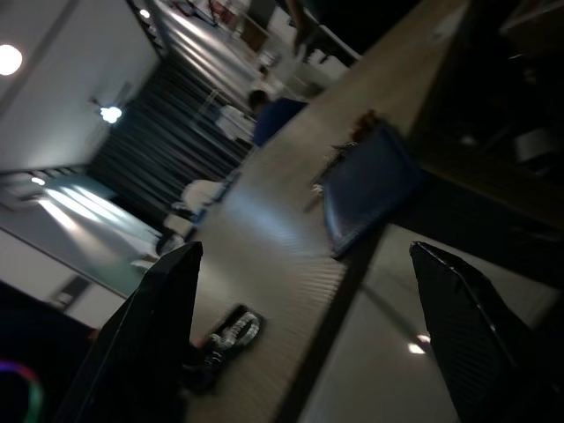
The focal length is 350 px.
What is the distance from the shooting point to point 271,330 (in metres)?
0.273

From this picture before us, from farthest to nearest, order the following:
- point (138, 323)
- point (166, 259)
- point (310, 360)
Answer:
point (310, 360), point (166, 259), point (138, 323)

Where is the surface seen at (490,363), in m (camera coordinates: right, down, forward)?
(0.040, 0.030, 0.068)

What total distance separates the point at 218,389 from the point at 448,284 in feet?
0.838

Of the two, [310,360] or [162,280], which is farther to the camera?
[310,360]

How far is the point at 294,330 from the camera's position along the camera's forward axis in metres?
0.243

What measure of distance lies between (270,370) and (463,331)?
187mm

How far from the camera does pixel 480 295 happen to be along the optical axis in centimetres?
7.6

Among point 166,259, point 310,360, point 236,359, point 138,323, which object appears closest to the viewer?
point 138,323

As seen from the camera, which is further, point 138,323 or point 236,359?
point 236,359

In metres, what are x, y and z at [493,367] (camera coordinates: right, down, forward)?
(0.040, 0.031, 0.067)

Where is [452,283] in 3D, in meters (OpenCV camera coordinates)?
(0.041, 0.018, 0.085)

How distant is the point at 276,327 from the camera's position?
27.0 centimetres

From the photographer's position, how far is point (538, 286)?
0.872 meters

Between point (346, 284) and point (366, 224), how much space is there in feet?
0.141

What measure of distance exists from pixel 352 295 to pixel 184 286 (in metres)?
0.172

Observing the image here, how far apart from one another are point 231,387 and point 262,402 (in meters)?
0.057

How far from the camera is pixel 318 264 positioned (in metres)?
0.279

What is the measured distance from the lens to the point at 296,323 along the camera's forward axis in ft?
0.811

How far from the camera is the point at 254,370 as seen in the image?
0.255 meters

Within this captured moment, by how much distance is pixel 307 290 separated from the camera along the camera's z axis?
0.878ft

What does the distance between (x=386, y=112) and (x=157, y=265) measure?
33.1 cm

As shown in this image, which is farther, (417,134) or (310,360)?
(417,134)
